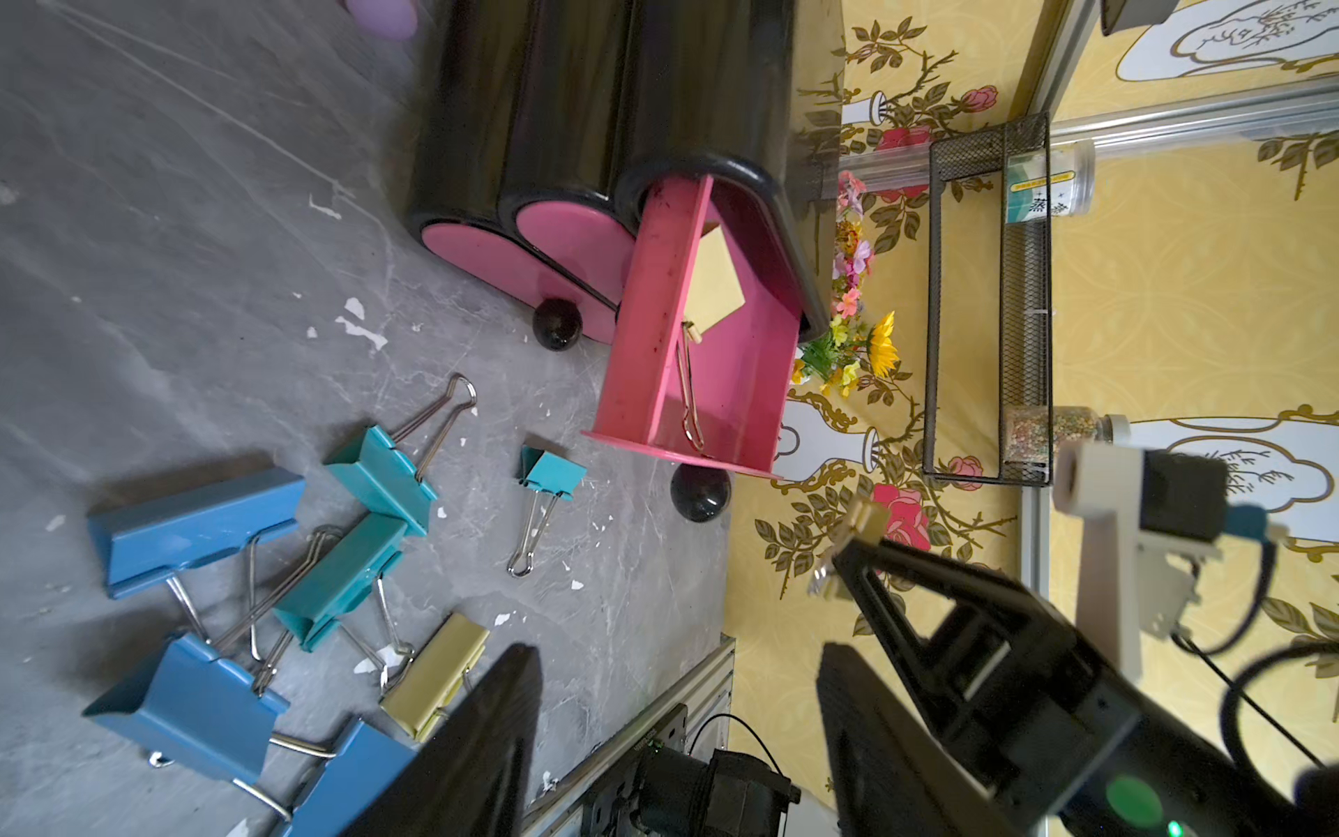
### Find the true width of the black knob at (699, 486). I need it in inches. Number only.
1.1

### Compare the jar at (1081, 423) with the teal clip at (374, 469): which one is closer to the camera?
teal clip

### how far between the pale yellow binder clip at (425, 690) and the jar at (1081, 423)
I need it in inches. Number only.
25.9

